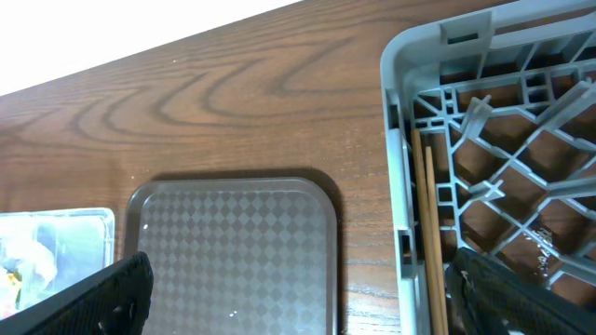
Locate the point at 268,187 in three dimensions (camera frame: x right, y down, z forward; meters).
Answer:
(-0.030, 0.024, 0.344)

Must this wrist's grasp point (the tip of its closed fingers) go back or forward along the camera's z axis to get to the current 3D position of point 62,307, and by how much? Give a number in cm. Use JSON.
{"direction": "back", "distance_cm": 3.2}

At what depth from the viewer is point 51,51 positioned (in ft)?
1.569

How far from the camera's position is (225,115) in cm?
38.9

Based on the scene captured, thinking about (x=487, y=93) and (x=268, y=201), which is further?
(x=268, y=201)

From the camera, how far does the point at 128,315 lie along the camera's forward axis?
85mm

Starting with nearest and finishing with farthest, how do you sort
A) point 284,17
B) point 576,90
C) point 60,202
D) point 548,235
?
point 576,90 < point 548,235 < point 284,17 < point 60,202

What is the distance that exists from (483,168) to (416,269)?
4.62 inches

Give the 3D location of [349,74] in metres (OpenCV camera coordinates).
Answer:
(0.059, -0.099, 0.328)

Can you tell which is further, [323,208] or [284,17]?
[284,17]

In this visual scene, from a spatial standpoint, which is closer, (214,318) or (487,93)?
(487,93)

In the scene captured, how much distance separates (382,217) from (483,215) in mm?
85

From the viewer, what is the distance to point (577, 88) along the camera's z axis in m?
0.174

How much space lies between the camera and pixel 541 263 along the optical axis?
23.6 centimetres

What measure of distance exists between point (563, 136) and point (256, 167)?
0.285 metres

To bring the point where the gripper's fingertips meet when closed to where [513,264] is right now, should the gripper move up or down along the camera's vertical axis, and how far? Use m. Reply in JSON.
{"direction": "down", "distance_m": 0.045}

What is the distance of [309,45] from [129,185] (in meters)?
0.325

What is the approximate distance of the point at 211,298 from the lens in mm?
356

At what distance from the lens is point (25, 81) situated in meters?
0.586

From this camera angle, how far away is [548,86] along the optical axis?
0.775 ft

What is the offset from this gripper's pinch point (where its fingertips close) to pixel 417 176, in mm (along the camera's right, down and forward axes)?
(107, -26, 169)

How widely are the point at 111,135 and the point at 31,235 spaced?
9.42 inches

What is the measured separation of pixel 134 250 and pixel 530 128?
0.475 metres

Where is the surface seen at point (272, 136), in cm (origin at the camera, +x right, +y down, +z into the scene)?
(-2.7, -3.5, 35.7)

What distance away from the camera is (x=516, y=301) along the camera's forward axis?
6.4 centimetres

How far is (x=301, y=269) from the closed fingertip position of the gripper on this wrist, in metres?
0.233

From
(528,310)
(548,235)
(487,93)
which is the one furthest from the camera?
(487,93)
